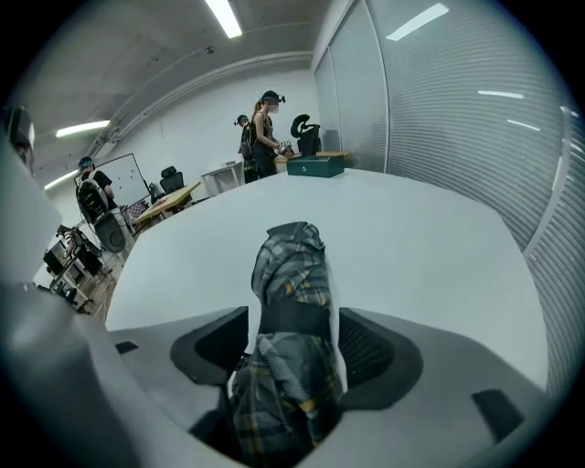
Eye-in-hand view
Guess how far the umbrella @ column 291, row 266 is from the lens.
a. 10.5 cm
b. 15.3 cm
a
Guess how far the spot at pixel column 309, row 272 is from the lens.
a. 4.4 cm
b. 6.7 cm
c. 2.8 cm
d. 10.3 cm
d
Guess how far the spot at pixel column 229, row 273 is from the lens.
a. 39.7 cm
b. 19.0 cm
b
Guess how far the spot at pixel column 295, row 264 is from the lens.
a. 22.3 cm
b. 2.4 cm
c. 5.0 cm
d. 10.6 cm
d
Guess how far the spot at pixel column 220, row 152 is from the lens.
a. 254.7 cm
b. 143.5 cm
a
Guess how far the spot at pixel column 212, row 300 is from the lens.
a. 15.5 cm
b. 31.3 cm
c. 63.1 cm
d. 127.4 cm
a
